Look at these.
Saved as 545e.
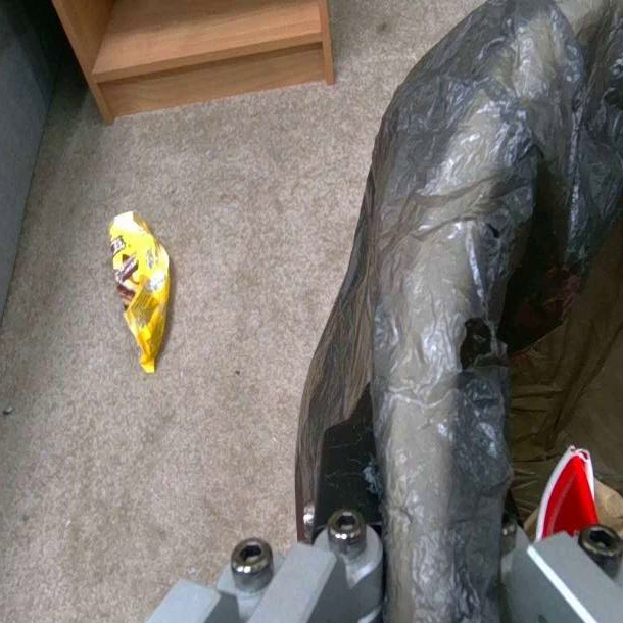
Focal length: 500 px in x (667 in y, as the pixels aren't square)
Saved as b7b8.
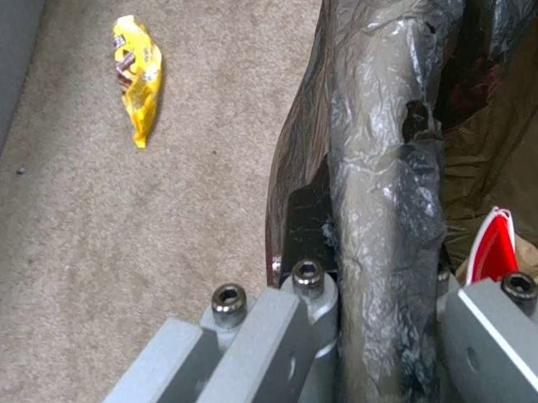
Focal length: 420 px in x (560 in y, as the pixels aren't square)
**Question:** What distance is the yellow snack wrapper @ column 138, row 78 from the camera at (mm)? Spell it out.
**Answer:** Six hundred thirty-three millimetres

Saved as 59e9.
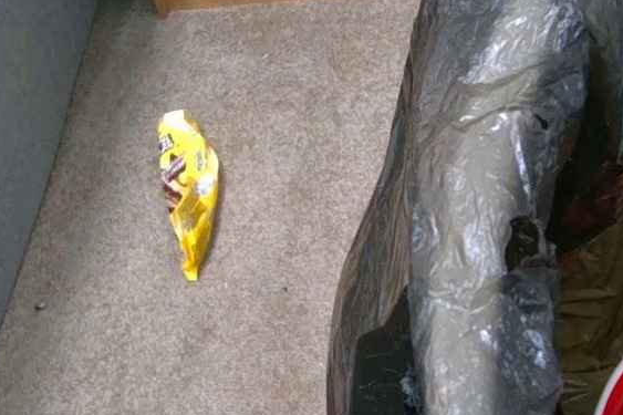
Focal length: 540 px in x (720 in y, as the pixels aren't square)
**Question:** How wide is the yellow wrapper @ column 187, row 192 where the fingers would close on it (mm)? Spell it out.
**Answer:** Sixty-seven millimetres

